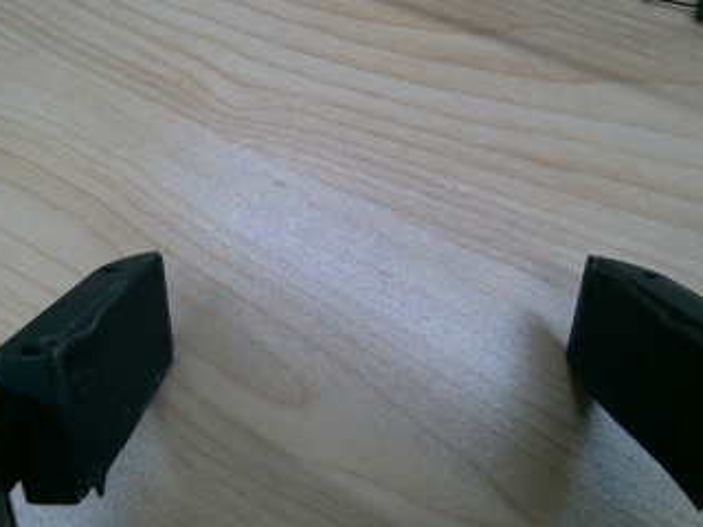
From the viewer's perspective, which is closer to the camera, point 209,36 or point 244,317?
point 244,317

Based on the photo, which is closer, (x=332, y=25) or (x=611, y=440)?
(x=611, y=440)

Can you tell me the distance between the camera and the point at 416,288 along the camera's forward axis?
0.108 metres

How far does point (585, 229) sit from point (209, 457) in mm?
98

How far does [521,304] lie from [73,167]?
0.375ft

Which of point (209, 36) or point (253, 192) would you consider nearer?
point (253, 192)

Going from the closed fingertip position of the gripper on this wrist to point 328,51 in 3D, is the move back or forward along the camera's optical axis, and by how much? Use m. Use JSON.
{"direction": "forward", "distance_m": 0.028}

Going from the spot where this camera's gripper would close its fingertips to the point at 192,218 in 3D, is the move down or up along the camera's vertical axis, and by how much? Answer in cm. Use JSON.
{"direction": "up", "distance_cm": 1.7}

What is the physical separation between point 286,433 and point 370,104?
0.088 m

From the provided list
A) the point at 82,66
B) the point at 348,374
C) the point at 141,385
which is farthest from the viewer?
the point at 82,66

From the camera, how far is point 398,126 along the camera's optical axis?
0.128 m

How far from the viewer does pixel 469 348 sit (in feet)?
0.335

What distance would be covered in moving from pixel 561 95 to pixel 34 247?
14.2cm

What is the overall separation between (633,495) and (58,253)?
0.426 ft

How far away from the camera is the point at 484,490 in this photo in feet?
0.294

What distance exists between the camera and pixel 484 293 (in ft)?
0.354

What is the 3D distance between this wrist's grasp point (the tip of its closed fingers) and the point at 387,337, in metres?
0.015

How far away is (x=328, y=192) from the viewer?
0.388 feet

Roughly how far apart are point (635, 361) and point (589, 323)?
0.039 feet

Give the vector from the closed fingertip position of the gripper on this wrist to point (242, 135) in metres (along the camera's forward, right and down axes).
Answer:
(0.012, -0.032, -0.040)

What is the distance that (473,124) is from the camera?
0.426ft

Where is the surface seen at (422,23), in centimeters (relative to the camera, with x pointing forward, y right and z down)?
(14.7, 2.2, -7.4)

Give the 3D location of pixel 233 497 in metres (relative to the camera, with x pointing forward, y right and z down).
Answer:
(0.087, -0.022, 0.043)

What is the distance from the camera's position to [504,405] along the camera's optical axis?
0.097 m

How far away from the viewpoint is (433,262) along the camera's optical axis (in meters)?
0.111

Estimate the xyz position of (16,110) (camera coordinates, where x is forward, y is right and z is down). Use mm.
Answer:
(126, -92, -42)

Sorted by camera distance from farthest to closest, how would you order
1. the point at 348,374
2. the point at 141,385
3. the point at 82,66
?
the point at 82,66 > the point at 348,374 > the point at 141,385
